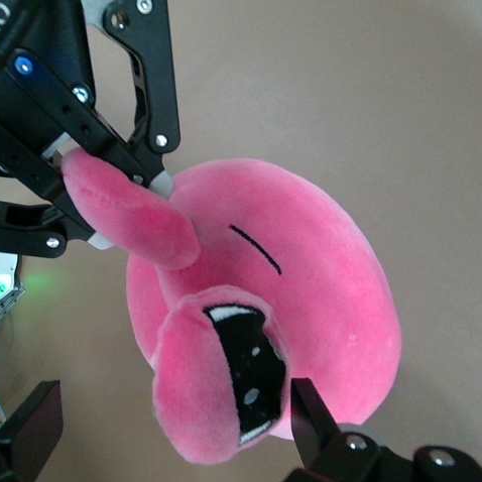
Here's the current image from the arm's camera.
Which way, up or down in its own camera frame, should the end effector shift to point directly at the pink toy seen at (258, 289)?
up
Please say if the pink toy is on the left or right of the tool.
right
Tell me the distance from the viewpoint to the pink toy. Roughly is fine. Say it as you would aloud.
one hundred fifty-nine millimetres
